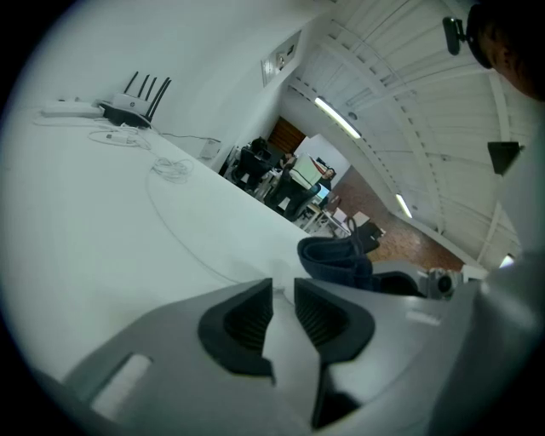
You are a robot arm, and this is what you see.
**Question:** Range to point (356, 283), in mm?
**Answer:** 103 millimetres

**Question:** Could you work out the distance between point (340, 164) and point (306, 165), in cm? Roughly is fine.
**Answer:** 469 centimetres

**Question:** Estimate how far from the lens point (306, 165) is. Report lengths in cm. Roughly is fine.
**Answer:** 131 centimetres

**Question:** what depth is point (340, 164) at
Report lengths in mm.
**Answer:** 5001 millimetres

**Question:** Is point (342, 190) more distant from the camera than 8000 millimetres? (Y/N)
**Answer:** N

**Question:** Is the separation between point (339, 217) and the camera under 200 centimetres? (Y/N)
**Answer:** N

